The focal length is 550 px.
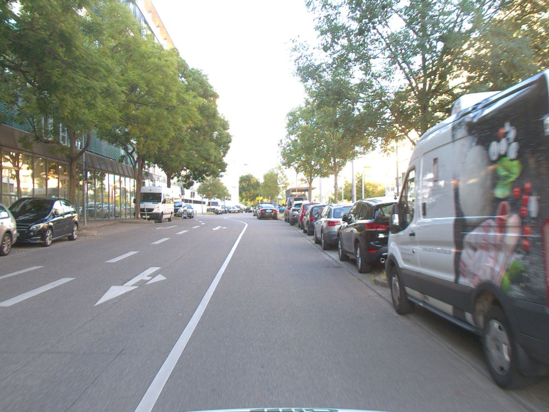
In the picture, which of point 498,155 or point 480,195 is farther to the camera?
point 480,195

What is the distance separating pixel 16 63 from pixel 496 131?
13.9 meters

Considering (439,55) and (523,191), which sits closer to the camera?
(523,191)

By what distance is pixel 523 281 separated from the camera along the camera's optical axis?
4.31 metres

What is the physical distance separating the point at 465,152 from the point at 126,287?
6.75 metres

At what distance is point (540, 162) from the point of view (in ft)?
13.1

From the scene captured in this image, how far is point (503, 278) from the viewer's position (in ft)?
15.2

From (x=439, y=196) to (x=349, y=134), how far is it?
463 centimetres

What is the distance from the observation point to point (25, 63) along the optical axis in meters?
14.8

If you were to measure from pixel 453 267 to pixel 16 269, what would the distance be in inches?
407

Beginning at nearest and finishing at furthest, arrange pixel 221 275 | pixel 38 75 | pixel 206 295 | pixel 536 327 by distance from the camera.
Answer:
pixel 536 327 < pixel 206 295 < pixel 221 275 < pixel 38 75

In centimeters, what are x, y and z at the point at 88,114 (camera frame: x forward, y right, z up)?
(1611, -546, 255)

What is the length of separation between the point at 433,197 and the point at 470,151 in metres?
1.17

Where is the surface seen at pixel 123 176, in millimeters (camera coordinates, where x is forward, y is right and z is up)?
(48421, -13238, 2453)

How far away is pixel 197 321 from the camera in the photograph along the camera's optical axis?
24.3 feet

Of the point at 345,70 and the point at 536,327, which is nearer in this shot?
the point at 536,327

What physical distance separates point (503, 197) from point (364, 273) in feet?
25.8

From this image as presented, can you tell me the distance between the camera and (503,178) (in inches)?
181

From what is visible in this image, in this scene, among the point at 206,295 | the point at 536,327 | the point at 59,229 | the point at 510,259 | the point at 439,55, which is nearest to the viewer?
the point at 536,327

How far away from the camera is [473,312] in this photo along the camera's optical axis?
211 inches

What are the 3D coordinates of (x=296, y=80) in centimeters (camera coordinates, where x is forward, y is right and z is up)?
(1206, 48, 261)

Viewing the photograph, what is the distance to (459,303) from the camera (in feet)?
18.7

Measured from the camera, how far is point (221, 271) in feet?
41.6
